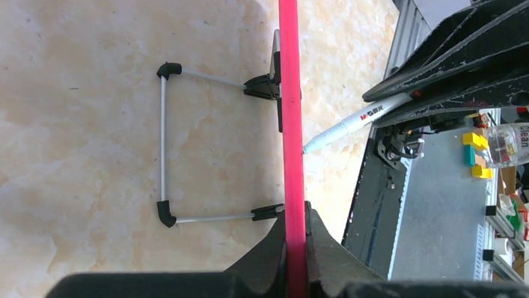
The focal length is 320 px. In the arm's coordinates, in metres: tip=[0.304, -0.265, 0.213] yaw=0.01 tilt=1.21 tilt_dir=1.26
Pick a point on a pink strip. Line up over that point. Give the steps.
Pink strip: at (288, 13)
Spot straight below the gripper: (160, 231)
Error right in the picture ~ -0.037 m, after correcting for the viewing angle (in raw pixels, the point is right of the landing spot)
Error up in the picture ~ 0.065 m
Picture right, in the arm's axes = (cos(yaw), sin(yaw)) = (cos(0.01), sin(0.01)) = (1.000, 0.010)
Picture up, in the arm's axes = (-sin(yaw), cos(yaw)) = (-0.010, 1.000)
Move = error right * picture right + error up * picture up = -0.037 * (1.000, 0.010) + 0.065 * (-0.010, 1.000) = (-0.038, 0.065) m
Goal = tip + move = (0.304, -0.265) + (-0.038, 0.065) = (0.266, -0.200) m
Length of the move = sqrt((-0.038)**2 + 0.065**2) = 0.075 m
Lined up already (within 0.02 m)? 0.075 >= 0.02, so no
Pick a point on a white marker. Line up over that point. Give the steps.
White marker: at (378, 108)
Spot straight below the gripper: (160, 231)
Error right in the picture ~ 0.055 m
Error up in the picture ~ 0.068 m
Picture right, in the arm's axes = (cos(yaw), sin(yaw)) = (cos(0.01), sin(0.01)) = (1.000, 0.010)
Picture up, in the arm's axes = (-sin(yaw), cos(yaw)) = (-0.010, 1.000)
Move = error right * picture right + error up * picture up = 0.055 * (1.000, 0.010) + 0.068 * (-0.010, 1.000) = (0.054, 0.069) m
Goal = tip + move = (0.304, -0.265) + (0.054, 0.069) = (0.358, -0.196) m
Length of the move = sqrt(0.054**2 + 0.069**2) = 0.088 m
Lined up already (within 0.02 m)? 0.088 >= 0.02, so no
